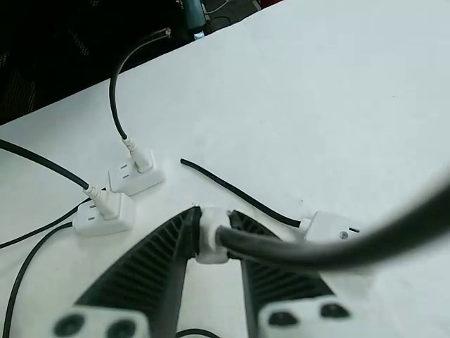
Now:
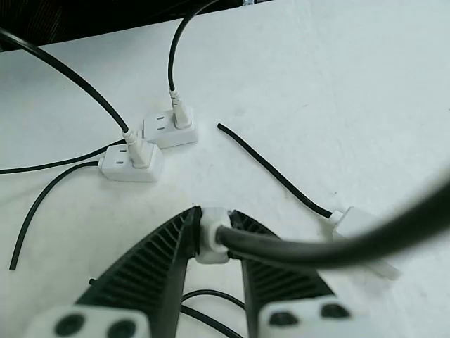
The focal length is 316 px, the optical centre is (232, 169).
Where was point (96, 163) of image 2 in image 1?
[70, 223]
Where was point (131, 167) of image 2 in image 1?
[103, 220]
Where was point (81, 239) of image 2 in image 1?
[67, 301]
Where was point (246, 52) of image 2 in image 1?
[197, 86]
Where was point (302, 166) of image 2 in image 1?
[266, 182]
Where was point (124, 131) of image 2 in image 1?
[85, 188]
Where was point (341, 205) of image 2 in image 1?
[309, 212]
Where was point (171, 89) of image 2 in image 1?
[124, 137]
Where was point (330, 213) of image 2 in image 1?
[299, 222]
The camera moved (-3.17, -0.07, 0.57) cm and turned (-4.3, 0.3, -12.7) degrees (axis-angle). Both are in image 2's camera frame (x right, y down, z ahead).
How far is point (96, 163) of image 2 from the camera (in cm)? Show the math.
In image 1: (70, 223)
Lens distortion: small
Corrected for the turn = (70, 223) rotated by (4.3, -0.3, 12.7) degrees = (64, 162)
Parallax in x = 64 - 96 = -32 px
Pixels from centre = 64 - 232 = -168 px
Depth = (focal length · move right - pixels from centre · move ahead) / parallax = (316 · (-3.17) - (-168) · 0.57) / (-32) = (-1001.72 - (-95.76)) / (-32) = -905.96 / (-32) = 28.3 cm
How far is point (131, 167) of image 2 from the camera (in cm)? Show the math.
In image 1: (103, 220)
Lens distortion: small
Corrected for the turn = (103, 220) rotated by (4.3, -0.3, 12.7) degrees = (96, 167)
Parallax in x = 96 - 131 = -35 px
Pixels from centre = 96 - 232 = -136 px
Depth = (focal length · move right - pixels from centre · move ahead) / parallax = (316 · (-3.17) - (-136) · 0.57) / (-35) = (-1001.72 - (-77.52)) / (-35) = -924.2 / (-35) = 26.4 cm
